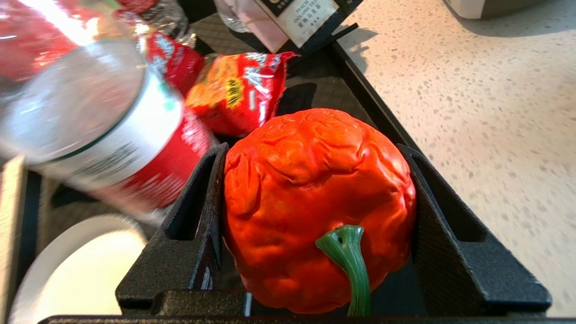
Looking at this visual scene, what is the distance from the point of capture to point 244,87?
0.218 meters

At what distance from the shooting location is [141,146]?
0.129 metres

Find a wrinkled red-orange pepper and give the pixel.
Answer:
(315,198)

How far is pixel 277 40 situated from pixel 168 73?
10.0 centimetres

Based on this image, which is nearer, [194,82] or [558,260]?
[558,260]

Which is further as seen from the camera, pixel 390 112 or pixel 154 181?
pixel 390 112

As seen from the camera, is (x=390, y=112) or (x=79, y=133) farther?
(x=390, y=112)

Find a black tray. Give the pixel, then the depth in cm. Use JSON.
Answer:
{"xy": [360, 90], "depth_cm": 24.8}

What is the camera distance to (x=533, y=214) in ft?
0.601

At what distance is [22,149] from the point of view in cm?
11.2

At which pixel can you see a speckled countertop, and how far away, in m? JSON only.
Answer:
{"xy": [486, 98], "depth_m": 0.226}

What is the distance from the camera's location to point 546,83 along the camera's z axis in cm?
21.9

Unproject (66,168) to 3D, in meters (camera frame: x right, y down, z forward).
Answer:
(-0.091, 0.003, 0.120)

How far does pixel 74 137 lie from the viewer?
0.113m

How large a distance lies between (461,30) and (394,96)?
9.3cm

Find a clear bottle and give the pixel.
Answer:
[95, 121]

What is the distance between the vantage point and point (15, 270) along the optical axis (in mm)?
227

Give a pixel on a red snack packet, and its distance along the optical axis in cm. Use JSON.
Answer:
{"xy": [239, 90], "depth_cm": 21.7}

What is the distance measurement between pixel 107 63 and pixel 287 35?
0.179 meters

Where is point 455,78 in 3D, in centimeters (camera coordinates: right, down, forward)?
(13.9, -6.9, 24.1)

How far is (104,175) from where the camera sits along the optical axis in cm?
12.9

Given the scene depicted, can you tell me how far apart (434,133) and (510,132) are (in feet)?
0.166

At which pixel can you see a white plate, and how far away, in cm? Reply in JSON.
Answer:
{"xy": [76, 270], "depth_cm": 21.9}
